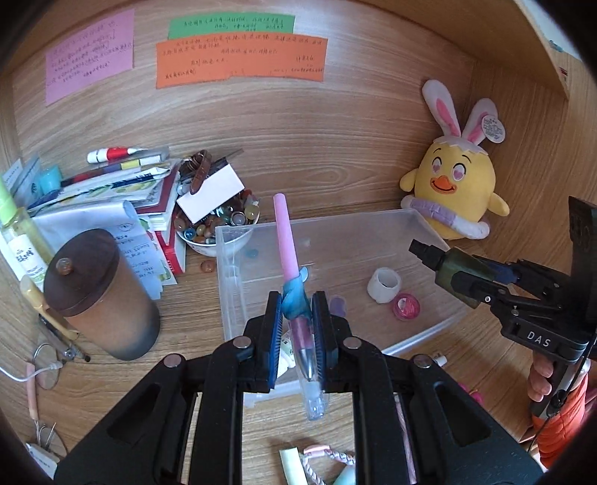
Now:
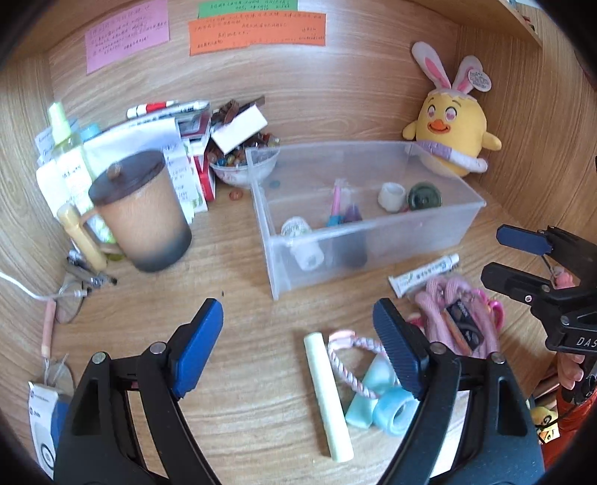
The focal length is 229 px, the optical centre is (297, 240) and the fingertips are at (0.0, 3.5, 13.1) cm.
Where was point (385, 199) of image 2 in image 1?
[376, 291]
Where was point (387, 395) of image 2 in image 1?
out of view
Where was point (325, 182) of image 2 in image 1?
[308, 257]
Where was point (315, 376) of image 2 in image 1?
[290, 483]
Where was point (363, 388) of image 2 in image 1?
out of view
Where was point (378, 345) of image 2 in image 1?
[350, 459]
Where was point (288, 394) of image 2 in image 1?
out of view
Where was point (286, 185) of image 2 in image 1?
[265, 258]
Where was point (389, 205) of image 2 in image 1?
[380, 298]
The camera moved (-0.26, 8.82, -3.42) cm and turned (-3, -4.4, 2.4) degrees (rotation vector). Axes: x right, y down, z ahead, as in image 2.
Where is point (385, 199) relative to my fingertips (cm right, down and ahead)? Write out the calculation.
Match in image 1: (376, 291)
Lens distortion: small
Corrected for the turn = (376, 291) rotated by (3, 4.4, -2.4) degrees = (397, 276)
Parallax in y = 276 - 199 = 77 px
Pixels from centre = 276 - 240 = 36 px
Depth = (focal length * move down - pixels from centre * move ahead) / parallax = (229 * 8.82 - 36 * (-3.42)) / 77 = (2019.78 - (-123.12)) / 77 = 2142.9 / 77 = 27.8 cm
Right of the camera ~ 11.4 cm
Down from the camera ~ -5.3 cm
Offset = (right, down, depth) - fingertips = (11.4, -5.3, 27.8) - (0.0, 3.5, 13.1) = (11.4, -8.8, 14.7) cm
If I closed now, would that point be between the fingertips? no
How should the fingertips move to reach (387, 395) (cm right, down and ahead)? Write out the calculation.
Match in image 1: out of view, so can't triangulate
Depth by eye ~ 12.1 cm
Right of the camera ~ 6.2 cm
Down from the camera ~ 10.6 cm
Offset = (right, down, depth) - fingertips = (6.2, 10.6, 12.1) - (0.0, 3.5, 13.1) = (6.2, 7.1, -1.0) cm
If I closed now, would that point be between the fingertips? no
